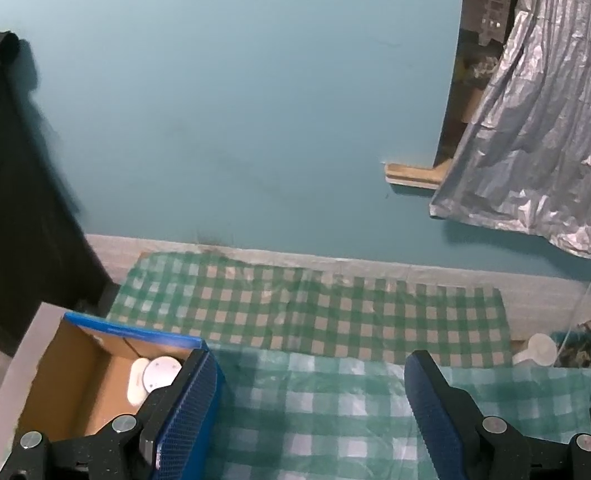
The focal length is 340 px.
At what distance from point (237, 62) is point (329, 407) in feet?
2.009

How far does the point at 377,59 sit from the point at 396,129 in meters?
0.151

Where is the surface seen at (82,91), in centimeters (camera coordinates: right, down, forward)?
(-52.6, -37.7, 67.2)

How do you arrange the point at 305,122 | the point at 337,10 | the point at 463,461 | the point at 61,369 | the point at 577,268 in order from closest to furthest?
the point at 463,461 → the point at 61,369 → the point at 337,10 → the point at 305,122 → the point at 577,268

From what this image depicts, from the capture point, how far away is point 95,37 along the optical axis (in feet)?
1.865

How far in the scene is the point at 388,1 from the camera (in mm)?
461

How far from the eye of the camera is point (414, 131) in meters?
0.635

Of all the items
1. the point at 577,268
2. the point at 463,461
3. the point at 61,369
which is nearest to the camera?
the point at 463,461

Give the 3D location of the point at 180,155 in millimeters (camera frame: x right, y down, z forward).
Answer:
(-278, -208, 783)

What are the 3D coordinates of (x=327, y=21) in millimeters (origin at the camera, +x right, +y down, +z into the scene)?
(51, -384, 512)

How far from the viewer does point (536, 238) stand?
0.745m

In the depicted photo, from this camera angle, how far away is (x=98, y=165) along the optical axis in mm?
846

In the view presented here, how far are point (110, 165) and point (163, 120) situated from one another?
0.249 m

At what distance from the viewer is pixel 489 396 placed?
15.04 inches

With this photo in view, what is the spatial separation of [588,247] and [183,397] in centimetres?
83.9

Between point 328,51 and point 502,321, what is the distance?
2.609 ft

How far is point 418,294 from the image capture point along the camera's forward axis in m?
0.895

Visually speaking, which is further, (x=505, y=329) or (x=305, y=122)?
(x=505, y=329)

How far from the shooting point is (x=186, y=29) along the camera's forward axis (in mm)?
554

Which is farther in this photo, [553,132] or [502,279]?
[502,279]

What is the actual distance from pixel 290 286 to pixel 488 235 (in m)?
0.544

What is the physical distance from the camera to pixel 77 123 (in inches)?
29.32

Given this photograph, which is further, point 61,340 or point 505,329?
point 505,329
